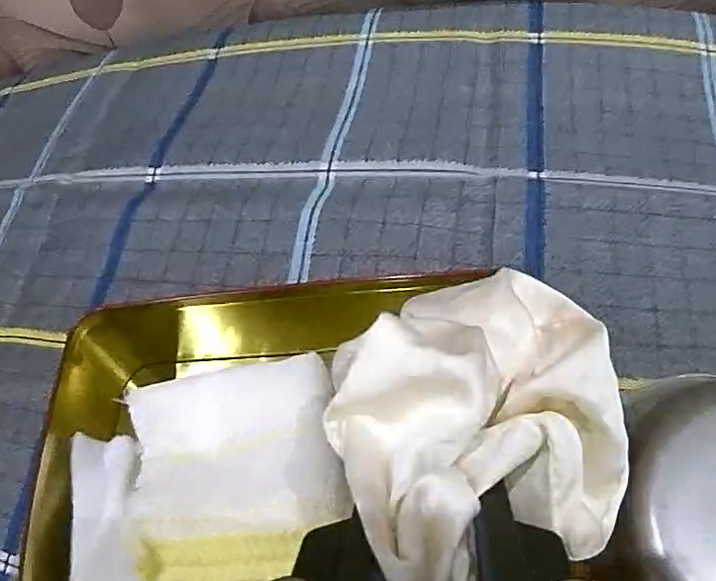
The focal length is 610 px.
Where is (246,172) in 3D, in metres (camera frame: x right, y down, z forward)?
(-0.059, -0.061, 0.310)

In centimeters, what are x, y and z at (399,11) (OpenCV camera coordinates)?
(2.3, -17.8, 35.8)

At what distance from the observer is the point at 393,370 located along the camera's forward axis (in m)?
0.108

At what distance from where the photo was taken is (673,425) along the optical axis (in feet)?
0.541

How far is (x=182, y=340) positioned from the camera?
22.6 cm

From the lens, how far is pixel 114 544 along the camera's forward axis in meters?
0.173

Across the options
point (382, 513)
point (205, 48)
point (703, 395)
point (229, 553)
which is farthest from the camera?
point (205, 48)

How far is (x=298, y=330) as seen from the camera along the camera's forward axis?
0.220 meters

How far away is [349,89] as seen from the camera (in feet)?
1.092

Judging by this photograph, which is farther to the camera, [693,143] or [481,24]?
[481,24]

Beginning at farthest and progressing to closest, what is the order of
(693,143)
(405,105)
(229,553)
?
(405,105) → (693,143) → (229,553)

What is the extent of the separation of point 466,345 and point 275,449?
76 millimetres

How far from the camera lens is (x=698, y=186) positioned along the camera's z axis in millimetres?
259

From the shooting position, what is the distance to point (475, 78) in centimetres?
32.0

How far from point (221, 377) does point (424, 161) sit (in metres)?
0.160

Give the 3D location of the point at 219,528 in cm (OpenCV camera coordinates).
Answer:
(-3.7, 6.1, 14.7)

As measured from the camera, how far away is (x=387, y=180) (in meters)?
0.290

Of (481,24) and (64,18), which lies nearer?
(481,24)

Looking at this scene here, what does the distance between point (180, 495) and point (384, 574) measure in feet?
0.277

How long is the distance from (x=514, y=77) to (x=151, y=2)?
26.5cm

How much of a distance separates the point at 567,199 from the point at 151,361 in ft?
0.645

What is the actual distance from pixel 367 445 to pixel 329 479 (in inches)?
2.44

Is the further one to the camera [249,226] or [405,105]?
[405,105]
